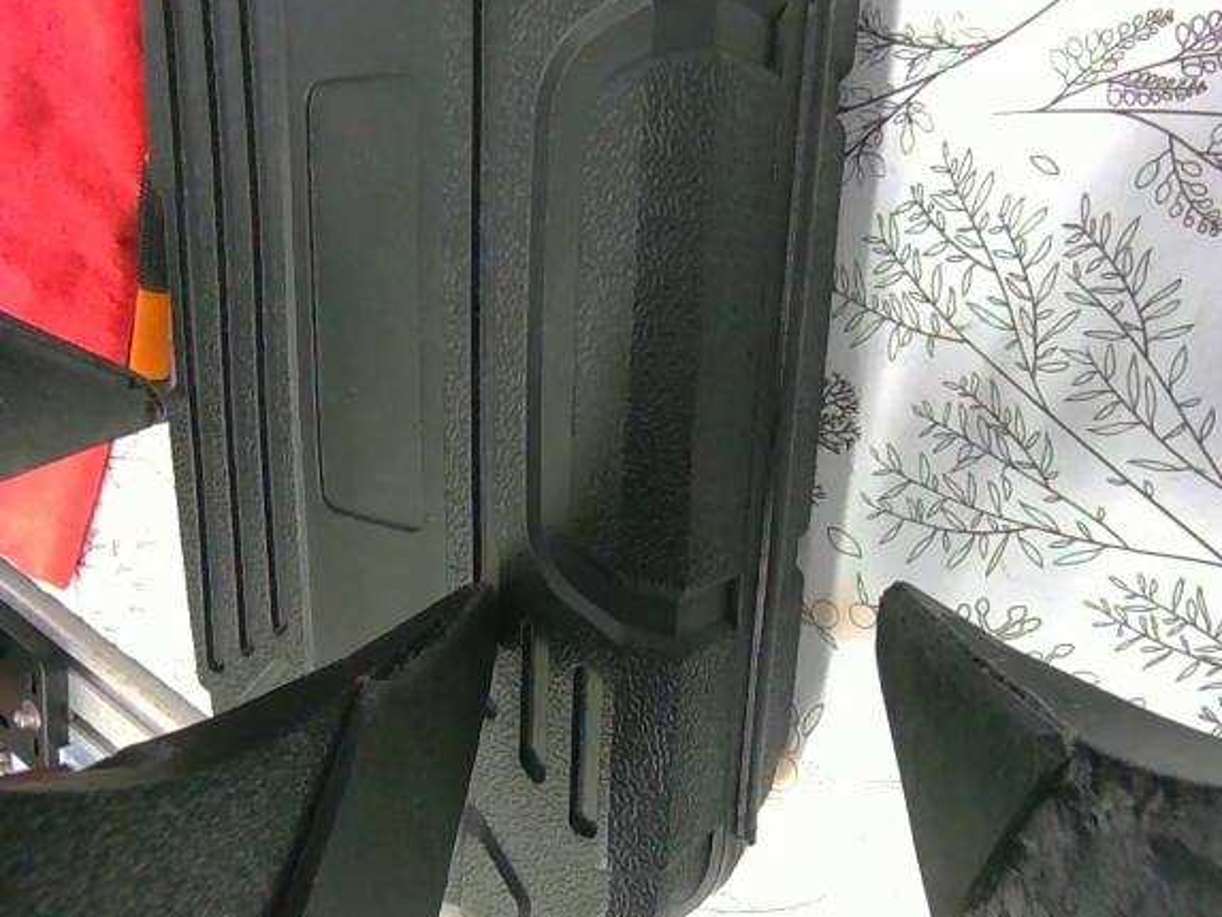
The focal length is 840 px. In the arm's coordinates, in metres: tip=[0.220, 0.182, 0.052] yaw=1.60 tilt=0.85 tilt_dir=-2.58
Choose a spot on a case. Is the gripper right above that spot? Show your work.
Case: pixel (500, 231)
Going straight down, the gripper lands at: (686, 602)
Gap right in the image ≈ -0.020 m
Gap up in the image ≈ 0.063 m
Image right, in the arm's axes = (cos(yaw), sin(yaw)) = (cos(1.60), sin(1.60)) = (-0.029, 1.000)
Image up, in the arm's axes = (-sin(yaw), cos(yaw)) = (-1.000, -0.029)
Move = gap right * image right + gap up * image up = -0.020 * (-0.029, 1.000) + 0.063 * (-1.000, -0.029) = (-0.062, -0.022) m
Target = tip + move = (0.220, 0.182) + (-0.062, -0.022) = (0.158, 0.160) m
Length of the move = sqrt((-0.062)^2 + (-0.022)^2) = 0.066 m
Lined up (within 0.02 m)? 0.066 >= 0.02, so no
